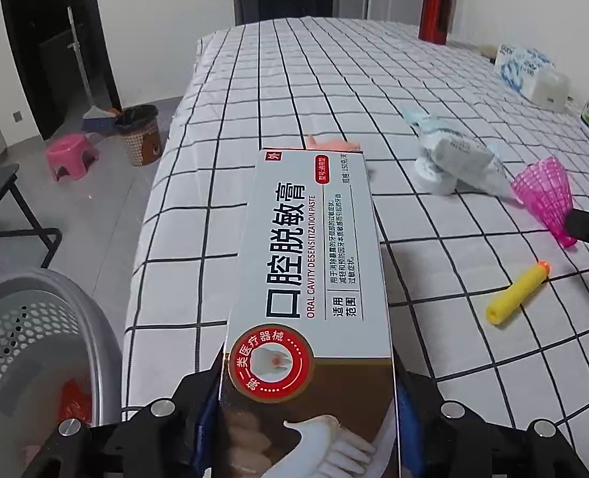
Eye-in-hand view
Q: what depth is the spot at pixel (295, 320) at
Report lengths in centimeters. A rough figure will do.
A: 10 centimeters
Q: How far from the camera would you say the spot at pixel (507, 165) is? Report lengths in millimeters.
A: 273 millimeters
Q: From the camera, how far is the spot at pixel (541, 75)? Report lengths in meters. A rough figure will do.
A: 0.39 meters
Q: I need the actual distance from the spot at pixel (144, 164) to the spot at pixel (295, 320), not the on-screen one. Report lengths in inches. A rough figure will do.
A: 70 inches
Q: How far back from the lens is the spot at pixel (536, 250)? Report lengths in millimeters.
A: 198 millimeters
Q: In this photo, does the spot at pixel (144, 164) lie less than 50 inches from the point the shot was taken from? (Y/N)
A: N
